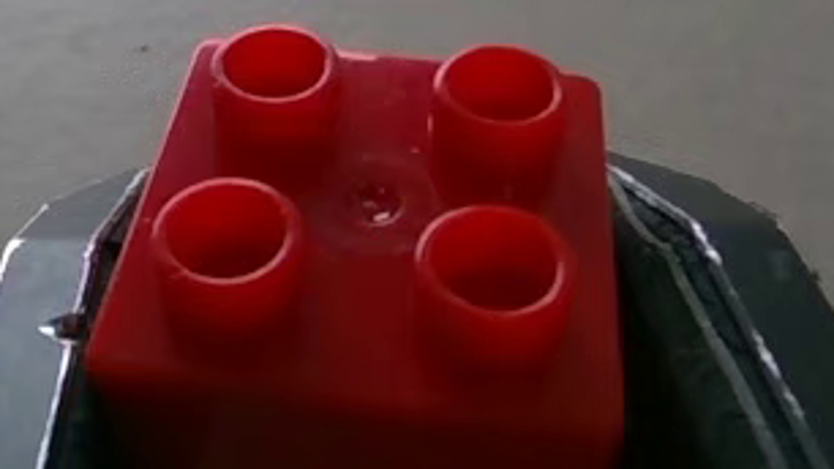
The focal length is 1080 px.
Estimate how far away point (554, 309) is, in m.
0.062
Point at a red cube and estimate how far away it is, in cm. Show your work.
Location: (363, 347)
Edge pixels: (101, 310), (622, 385)
Size in the image = sqrt((622 - 101)^2 + (385 - 310)^2) = 526 px
Physical size: about 3.2 cm
Depth = focal length * physical size / size in the image = 1080 * 3.2 / 526 = 6.6 cm
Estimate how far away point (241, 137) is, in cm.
7.6
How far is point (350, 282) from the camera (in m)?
0.069
